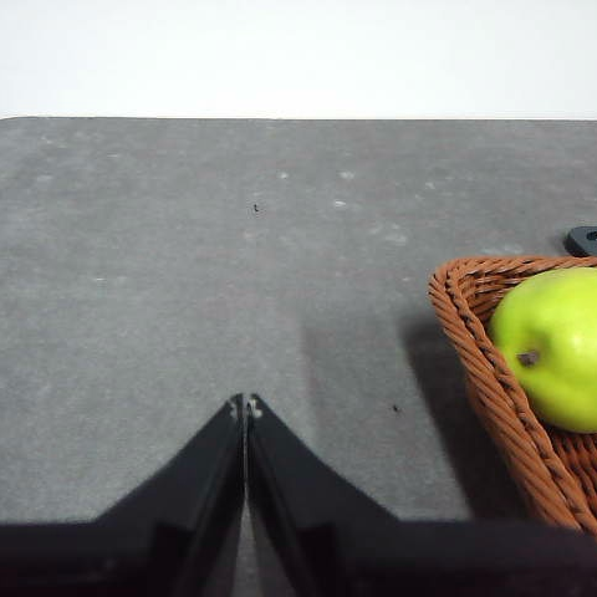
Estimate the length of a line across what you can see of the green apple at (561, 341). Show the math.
Real span: about 6.9 cm
Edge pixels: (561, 270), (561, 427)
Apparent span = 427 - 270 = 157 px
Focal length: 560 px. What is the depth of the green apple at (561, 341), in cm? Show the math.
Depth = focal length * real span / apparent span = 560 * 6.9 / 157 = 24.6 cm
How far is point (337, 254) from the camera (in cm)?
43.5
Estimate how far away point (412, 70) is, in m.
0.707
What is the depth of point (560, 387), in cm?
23.2
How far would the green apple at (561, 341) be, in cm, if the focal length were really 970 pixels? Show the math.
Depth = focal length * real span / apparent span = 970 * 6.9 / 157 = 42.6 cm
